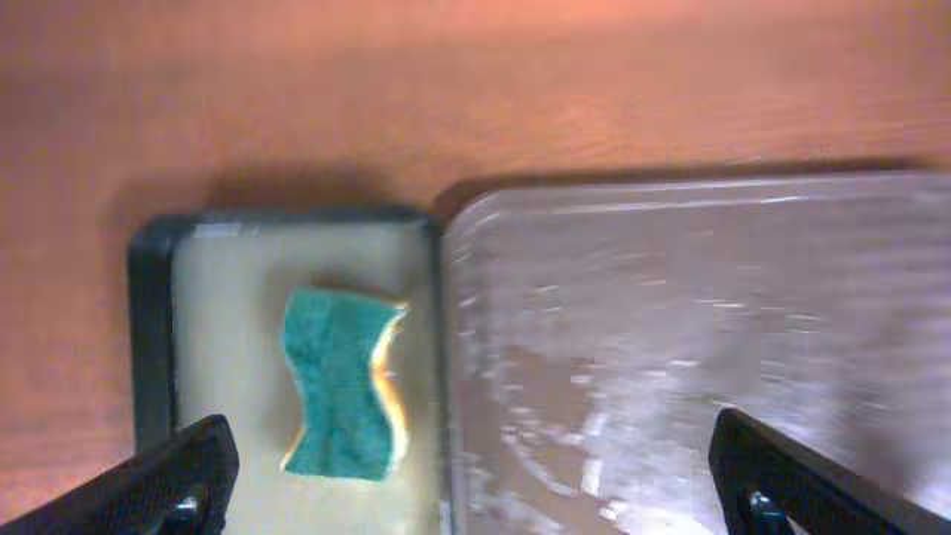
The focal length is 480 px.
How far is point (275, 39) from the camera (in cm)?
33.9
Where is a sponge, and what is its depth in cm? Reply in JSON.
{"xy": [351, 440], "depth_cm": 29.5}
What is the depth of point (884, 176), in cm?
35.9
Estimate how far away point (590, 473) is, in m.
0.34
